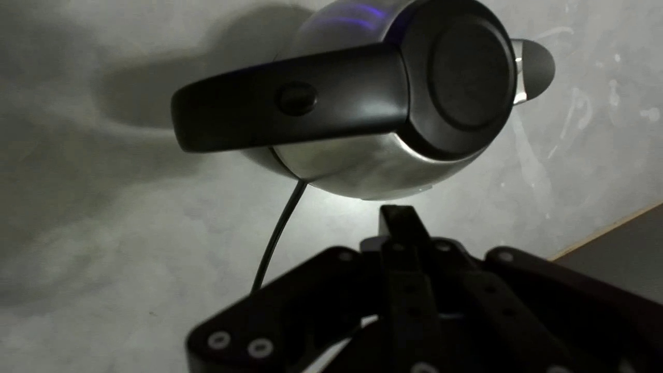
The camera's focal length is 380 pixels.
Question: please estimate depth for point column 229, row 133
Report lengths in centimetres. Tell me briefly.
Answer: The z-distance from the camera to point column 229, row 133 is 17.3 cm.

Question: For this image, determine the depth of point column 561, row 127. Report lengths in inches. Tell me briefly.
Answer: The range from the camera to point column 561, row 127 is 19.0 in.

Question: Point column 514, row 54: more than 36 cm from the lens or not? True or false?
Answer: false

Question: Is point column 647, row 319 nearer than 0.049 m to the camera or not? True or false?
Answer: false

